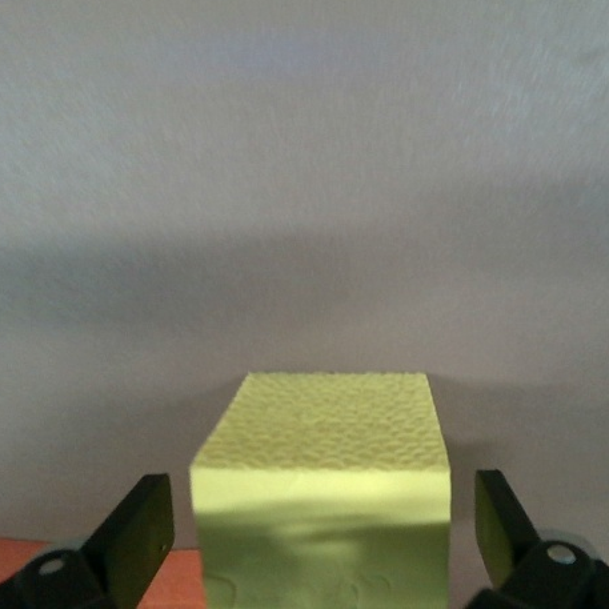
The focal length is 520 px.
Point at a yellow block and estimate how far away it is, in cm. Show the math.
Location: (321, 475)
Edges: (192, 491), (449, 491)
Span in the image = 449 − 192 = 257 px
Actual span ≈ 5.8 cm
Depth = focal length × actual span / span in the image = 520 × 5.8 / 257 = 11.7 cm
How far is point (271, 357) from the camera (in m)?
0.172
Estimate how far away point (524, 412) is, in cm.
17.4
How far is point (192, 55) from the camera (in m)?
0.153
